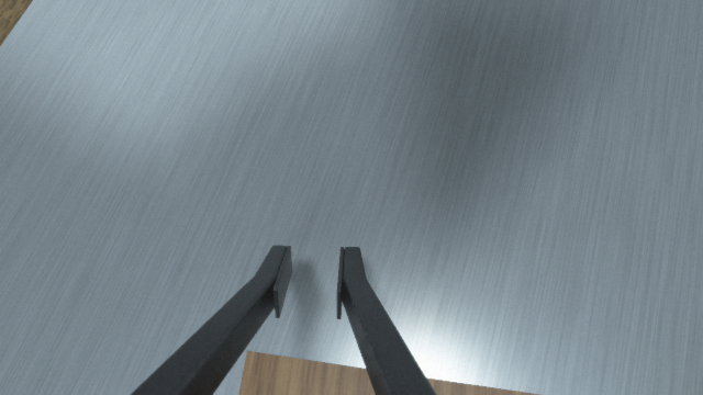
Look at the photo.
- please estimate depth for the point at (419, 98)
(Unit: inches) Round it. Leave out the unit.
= 7
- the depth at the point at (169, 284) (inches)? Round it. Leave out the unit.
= 6
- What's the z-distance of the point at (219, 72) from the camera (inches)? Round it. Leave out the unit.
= 8
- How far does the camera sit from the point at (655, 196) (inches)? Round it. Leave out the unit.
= 6
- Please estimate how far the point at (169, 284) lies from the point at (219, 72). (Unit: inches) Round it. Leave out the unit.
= 4
